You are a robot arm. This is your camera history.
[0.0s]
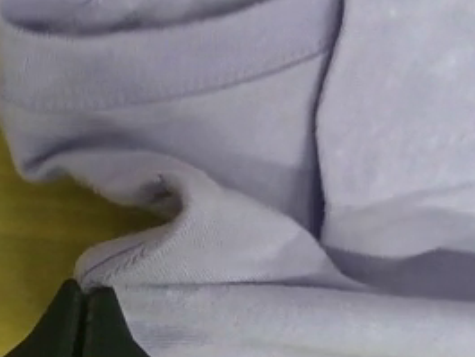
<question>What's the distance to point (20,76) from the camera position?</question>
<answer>about 160 mm</answer>
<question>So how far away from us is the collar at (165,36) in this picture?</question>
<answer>about 167 mm</answer>
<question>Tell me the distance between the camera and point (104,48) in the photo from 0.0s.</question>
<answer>about 164 mm</answer>
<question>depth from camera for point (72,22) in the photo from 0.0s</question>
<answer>about 162 mm</answer>
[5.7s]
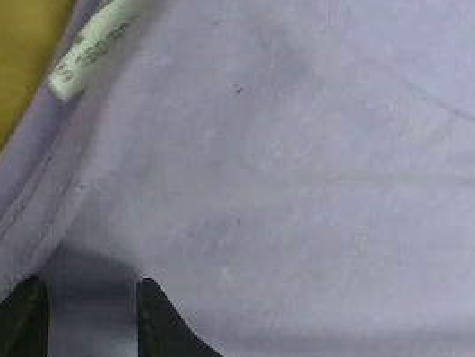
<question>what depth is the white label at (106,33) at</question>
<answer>about 132 mm</answer>
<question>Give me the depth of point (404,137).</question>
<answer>about 157 mm</answer>
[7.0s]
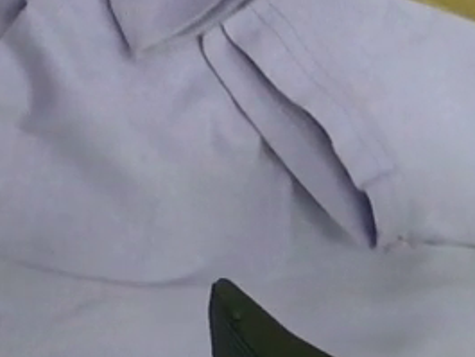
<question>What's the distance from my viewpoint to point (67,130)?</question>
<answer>about 227 mm</answer>
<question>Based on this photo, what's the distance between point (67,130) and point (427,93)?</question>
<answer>about 187 mm</answer>
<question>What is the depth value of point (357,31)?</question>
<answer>about 310 mm</answer>
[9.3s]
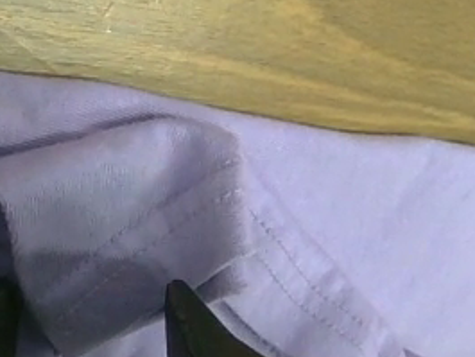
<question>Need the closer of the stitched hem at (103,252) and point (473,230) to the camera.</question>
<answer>the stitched hem at (103,252)</answer>
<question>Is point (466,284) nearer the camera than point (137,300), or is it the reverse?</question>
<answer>point (137,300)</answer>
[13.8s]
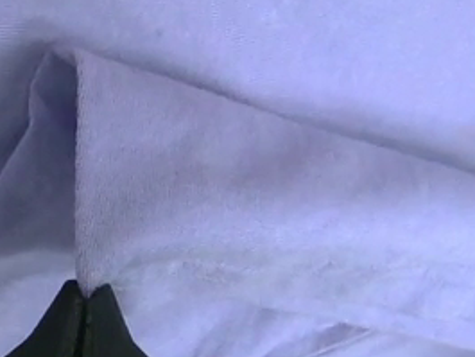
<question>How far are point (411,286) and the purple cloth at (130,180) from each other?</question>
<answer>about 107 mm</answer>
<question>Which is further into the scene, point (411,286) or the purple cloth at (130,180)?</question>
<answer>point (411,286)</answer>
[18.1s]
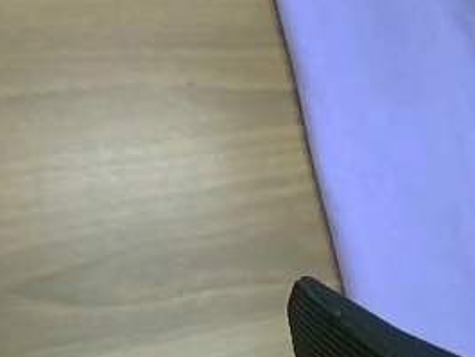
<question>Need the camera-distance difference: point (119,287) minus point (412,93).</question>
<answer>about -88 mm</answer>
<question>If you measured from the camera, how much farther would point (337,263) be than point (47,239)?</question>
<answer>about 73 mm</answer>
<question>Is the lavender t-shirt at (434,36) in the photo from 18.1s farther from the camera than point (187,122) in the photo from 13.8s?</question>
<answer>yes</answer>
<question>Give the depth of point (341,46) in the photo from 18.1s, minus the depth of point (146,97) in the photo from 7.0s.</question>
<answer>112 mm</answer>
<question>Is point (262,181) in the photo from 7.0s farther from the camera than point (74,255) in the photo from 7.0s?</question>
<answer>yes</answer>
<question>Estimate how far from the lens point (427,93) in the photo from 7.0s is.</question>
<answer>about 346 mm</answer>
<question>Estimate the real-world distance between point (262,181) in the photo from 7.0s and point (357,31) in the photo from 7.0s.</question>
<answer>about 78 mm</answer>
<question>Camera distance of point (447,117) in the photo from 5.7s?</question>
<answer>about 159 mm</answer>
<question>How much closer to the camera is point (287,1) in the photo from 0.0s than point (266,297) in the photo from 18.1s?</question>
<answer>155 mm</answer>
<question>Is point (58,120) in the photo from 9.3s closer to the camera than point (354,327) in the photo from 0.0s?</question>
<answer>yes</answer>
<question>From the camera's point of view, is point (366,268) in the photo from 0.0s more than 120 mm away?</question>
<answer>yes</answer>
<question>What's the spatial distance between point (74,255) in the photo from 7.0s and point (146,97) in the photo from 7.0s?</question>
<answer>about 61 mm</answer>
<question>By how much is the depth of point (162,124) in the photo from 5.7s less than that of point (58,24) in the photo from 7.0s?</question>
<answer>80 mm</answer>
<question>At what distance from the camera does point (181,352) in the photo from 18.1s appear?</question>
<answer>about 304 mm</answer>
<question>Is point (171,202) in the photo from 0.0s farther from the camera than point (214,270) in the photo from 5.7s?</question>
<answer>yes</answer>
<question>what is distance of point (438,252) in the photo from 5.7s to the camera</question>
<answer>about 168 mm</answer>
